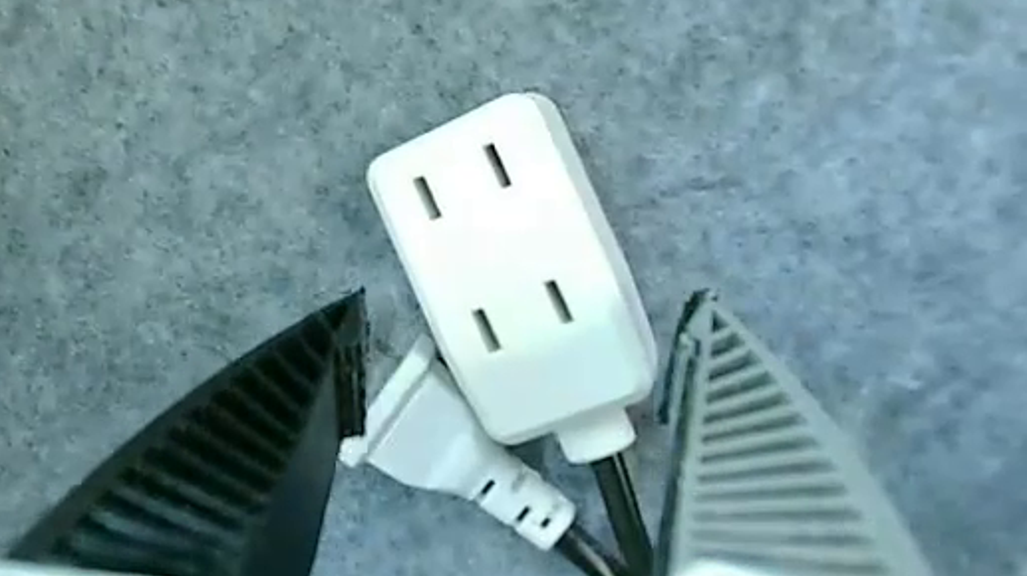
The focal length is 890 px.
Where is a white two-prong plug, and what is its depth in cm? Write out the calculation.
Location: (424, 437)
Edge pixels: (380, 395), (565, 529)
Size in pixels = √((565 − 380)² + (529 − 395)²) = 228 px
Real size ≈ 3.8 cm
Distance from the camera = focal length × real size ÷ size in pixels = 890 × 3.8 ÷ 228 = 14.8 cm
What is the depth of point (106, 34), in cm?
17.3
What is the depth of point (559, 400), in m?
0.137
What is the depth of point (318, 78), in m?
0.163
